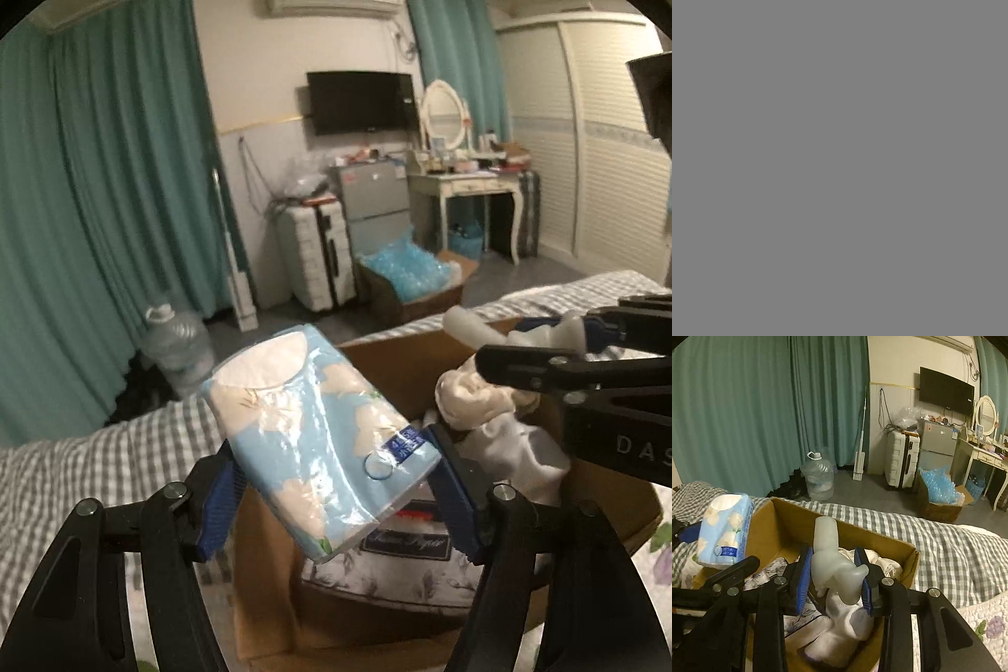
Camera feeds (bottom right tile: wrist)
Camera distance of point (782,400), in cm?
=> about 136.9 cm
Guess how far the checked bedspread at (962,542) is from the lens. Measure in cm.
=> about 27.2 cm
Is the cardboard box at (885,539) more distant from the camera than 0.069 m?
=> yes
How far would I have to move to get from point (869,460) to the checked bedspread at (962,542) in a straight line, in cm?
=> about 172.7 cm
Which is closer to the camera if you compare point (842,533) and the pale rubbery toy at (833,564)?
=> the pale rubbery toy at (833,564)
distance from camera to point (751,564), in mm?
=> about 105 mm
